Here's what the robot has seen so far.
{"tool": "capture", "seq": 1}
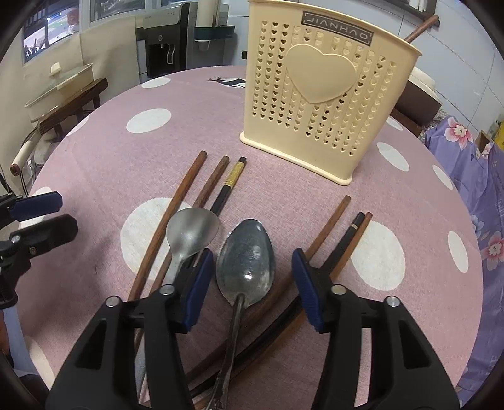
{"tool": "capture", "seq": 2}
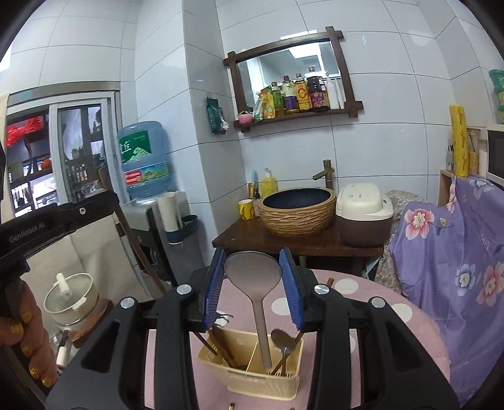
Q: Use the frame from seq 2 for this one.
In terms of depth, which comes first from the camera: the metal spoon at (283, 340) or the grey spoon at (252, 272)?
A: grey spoon
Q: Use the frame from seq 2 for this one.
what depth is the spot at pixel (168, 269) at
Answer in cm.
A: 88.9
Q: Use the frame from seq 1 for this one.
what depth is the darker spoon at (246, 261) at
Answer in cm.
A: 11.1
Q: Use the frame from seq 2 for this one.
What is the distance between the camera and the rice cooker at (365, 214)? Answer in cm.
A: 57.4
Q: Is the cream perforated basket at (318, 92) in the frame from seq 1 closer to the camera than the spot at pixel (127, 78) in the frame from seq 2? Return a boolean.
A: true
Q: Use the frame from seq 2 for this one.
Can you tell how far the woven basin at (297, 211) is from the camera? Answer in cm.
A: 74.9
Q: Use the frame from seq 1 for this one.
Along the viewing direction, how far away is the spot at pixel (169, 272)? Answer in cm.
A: 11.6
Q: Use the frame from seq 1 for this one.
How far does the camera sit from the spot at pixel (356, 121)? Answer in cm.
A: 13.4
